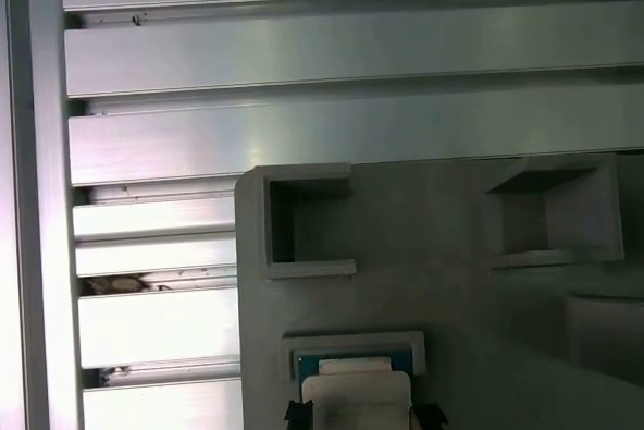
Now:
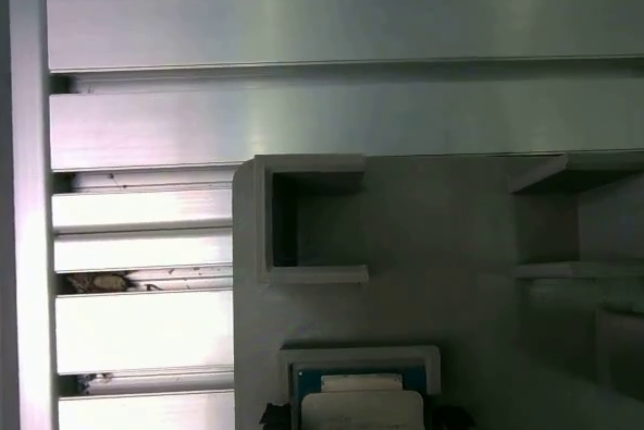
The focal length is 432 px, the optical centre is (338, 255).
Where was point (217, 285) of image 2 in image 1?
[222, 284]
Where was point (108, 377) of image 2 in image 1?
[126, 370]
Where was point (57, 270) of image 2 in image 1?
[78, 274]
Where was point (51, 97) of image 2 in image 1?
[70, 119]
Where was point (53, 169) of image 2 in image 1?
[73, 184]
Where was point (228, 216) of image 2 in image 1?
[232, 221]
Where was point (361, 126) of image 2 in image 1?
[348, 137]
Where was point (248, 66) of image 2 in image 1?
[246, 87]
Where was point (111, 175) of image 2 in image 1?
[124, 188]
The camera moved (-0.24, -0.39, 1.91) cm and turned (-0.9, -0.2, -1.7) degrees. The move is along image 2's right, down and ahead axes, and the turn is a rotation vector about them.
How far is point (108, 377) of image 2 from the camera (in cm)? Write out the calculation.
Match in image 1: (126, 370)
Lens distortion: small
With the camera's turn undone = (126, 370) rotated by (0.9, 0.2, 1.7) degrees = (125, 356)
Parallax in y = 356 - 377 = -21 px
Pixels from centre = 356 - 255 = 101 px
Depth = (focal length * move down - pixels from centre * move ahead) / parallax = (432 * (-0.39) - 101 * 1.91) / (-21) = (-168.48 - 192.91) / (-21) = -361.39 / (-21) = 17.2 cm
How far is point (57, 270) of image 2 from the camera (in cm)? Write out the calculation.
Match in image 1: (78, 274)
Lens distortion: small
With the camera's turn undone = (78, 274) rotated by (0.9, 0.2, 1.7) degrees = (80, 259)
Parallax in x = 80 - 57 = 23 px
Pixels from centre = 80 - 338 = -258 px
Depth = (focal length * move right - pixels from centre * move ahead) / parallax = (432 * (-0.24) - (-258) * 1.91) / 23 = (-103.68 - (-492.78)) / 23 = 389.1 / 23 = 16.9 cm
